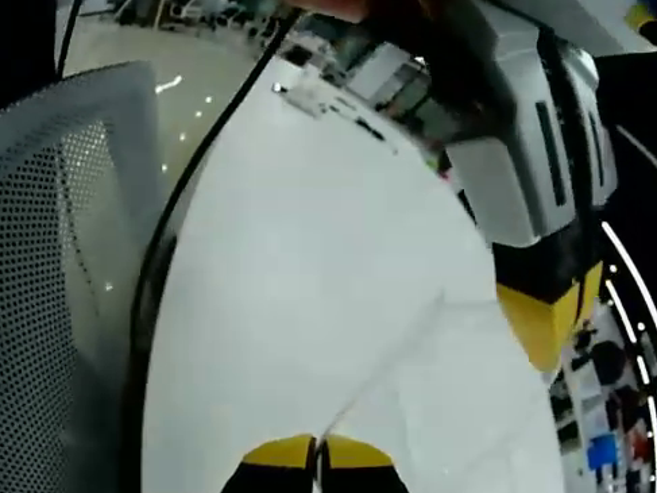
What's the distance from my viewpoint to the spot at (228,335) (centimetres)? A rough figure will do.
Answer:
Around 21 centimetres.
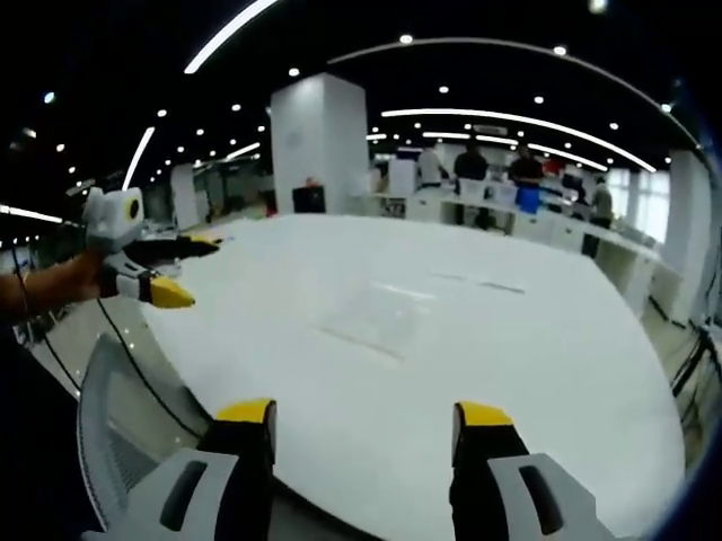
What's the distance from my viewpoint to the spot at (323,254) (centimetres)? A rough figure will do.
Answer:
Around 79 centimetres.
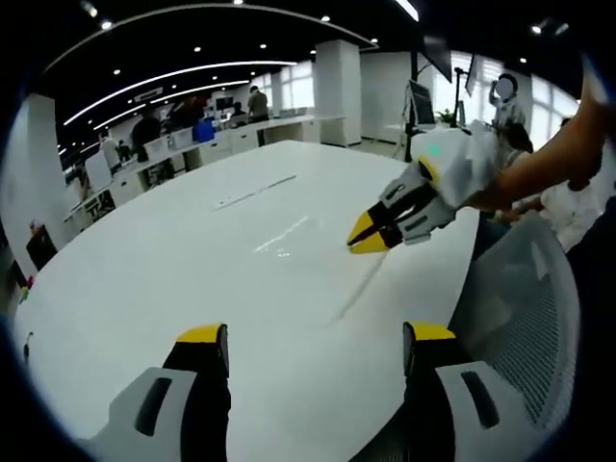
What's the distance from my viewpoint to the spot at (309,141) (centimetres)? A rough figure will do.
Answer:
Around 340 centimetres.
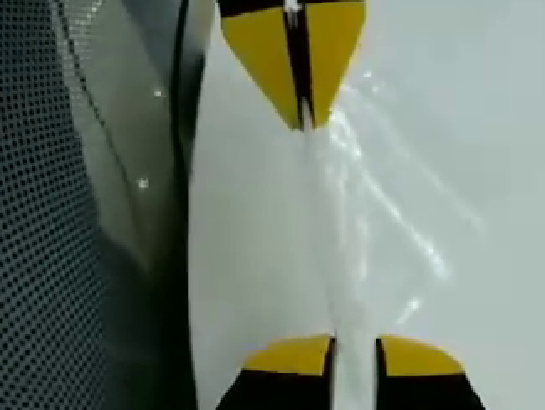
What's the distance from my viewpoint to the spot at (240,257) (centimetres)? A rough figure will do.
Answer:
Around 20 centimetres.
